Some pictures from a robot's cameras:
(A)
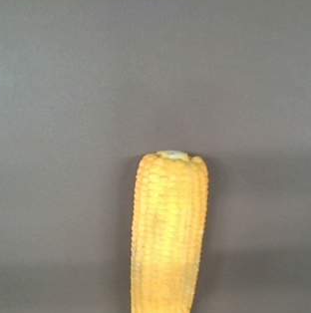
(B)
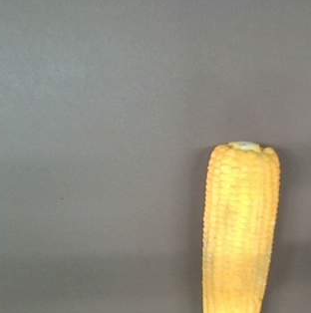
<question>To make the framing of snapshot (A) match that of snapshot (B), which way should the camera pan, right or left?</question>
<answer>left</answer>
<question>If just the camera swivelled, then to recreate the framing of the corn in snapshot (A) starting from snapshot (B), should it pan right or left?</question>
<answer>right</answer>
